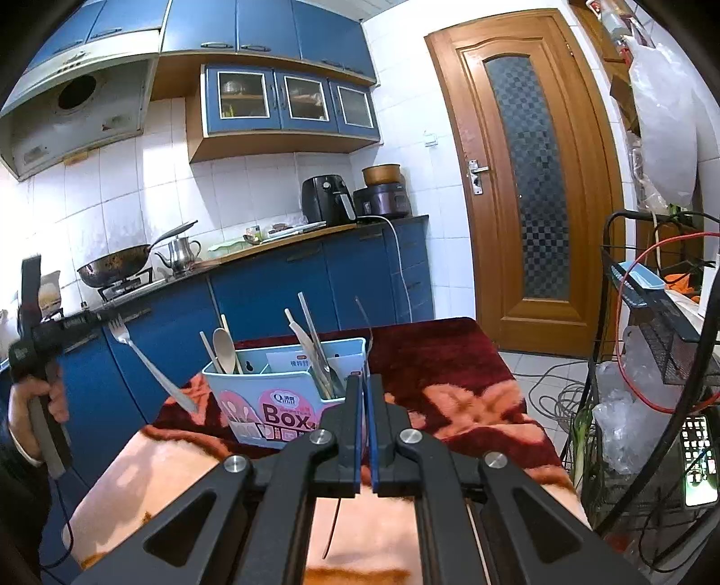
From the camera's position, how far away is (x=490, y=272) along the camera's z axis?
4.320 ft

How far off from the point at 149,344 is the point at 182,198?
785mm

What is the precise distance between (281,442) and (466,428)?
21.7cm

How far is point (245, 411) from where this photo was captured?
11.00 inches

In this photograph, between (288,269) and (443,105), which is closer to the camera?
(288,269)

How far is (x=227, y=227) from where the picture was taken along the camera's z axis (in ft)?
4.028

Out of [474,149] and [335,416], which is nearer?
[335,416]

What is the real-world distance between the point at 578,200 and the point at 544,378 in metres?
0.872

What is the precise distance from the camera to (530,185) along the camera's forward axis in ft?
3.367

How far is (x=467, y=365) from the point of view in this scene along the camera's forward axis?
38.7cm

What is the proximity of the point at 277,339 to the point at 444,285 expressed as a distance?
4.141 ft

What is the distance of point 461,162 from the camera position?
1202mm

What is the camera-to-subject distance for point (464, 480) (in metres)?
0.064

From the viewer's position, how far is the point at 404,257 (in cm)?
144.8

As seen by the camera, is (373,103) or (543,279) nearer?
(543,279)

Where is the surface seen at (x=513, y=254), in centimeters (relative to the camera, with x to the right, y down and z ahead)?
(76.4, -28.7, 120.9)

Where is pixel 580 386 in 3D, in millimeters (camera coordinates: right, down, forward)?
(1034, 348, 957)

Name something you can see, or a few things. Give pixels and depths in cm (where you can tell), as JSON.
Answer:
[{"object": "fork", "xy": [149, 365]}, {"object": "thin utensil", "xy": [361, 307], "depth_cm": 122.8}, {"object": "blue utensil box", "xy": [288, 396], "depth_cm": 26.2}, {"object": "red blanket", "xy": [450, 374], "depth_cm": 37.7}]
